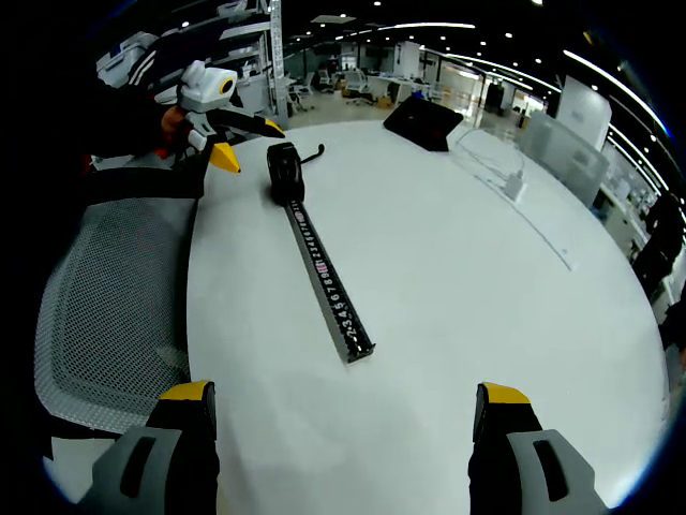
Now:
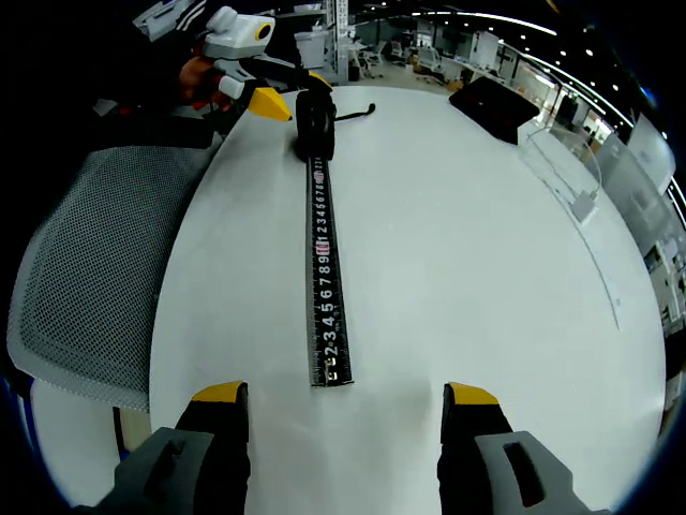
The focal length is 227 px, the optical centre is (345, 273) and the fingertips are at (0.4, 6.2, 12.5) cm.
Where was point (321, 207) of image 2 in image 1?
[309, 239]
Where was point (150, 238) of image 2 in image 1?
[158, 282]
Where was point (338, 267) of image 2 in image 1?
[337, 278]
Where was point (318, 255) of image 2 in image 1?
[320, 273]
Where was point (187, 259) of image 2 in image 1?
[204, 296]
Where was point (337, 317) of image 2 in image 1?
[348, 309]
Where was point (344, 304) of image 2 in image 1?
[351, 301]
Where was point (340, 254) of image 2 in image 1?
[336, 270]
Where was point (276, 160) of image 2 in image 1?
[255, 207]
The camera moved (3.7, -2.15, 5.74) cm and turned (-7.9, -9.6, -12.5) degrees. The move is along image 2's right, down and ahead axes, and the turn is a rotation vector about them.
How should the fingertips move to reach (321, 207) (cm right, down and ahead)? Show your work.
In image 1: (309, 239)
Lens distortion: small
Without the rotation = (309, 239) rotated by (7.9, 9.6, 12.5) degrees = (358, 204)
Disparity in x = 358 - 321 = 37 px
Pixels from centre = 358 - 345 = 13 px
Depth = (focal length * move right - pixels from centre * move ahead) / disparity = (227 * 3.7 - 13 * 5.74) / 37 = (839.9 - 74.62) / 37 = 765.28 / 37 = 20.7 cm
Right of the camera ≈ -2.3 cm
Down from the camera ≈ -6.2 cm
From the fingertips = (right, down, depth) - fingertips = (-2.3, -6.2, 20.7) - (0.4, 6.2, 12.5) = (-2.7, -12.4, 8.2) cm
Between the fingers? no
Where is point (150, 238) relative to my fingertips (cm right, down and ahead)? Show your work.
In image 1: (158, 282)
Lens distortion: too large to triangulate
Depth by eye ≈ 19.0 cm
Right of the camera ≈ -22.6 cm
Down from the camera ≈ -4.1 cm
From the fingertips = (right, down, depth) - fingertips = (-22.6, -4.1, 19.0) - (0.4, 6.2, 12.5) = (-23.0, -10.3, 6.5) cm
Between the fingers? no
